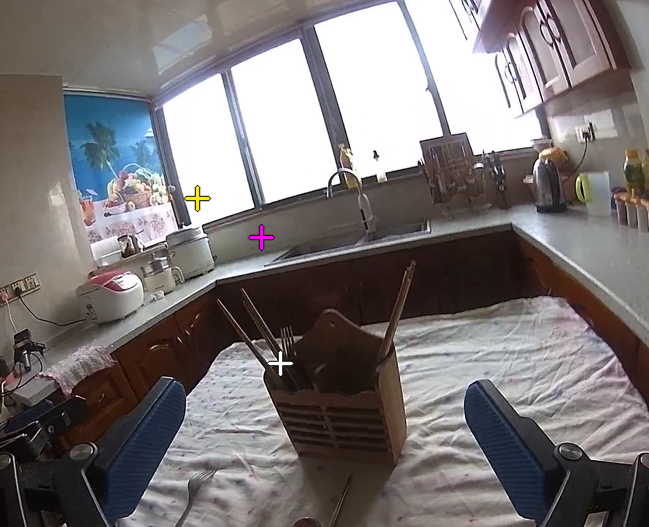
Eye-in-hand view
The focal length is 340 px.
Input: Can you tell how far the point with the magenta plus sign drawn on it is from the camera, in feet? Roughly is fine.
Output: 7
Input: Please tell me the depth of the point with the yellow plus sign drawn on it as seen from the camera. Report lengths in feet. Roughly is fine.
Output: 8
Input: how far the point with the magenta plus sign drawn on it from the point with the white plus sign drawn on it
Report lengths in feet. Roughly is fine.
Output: 6
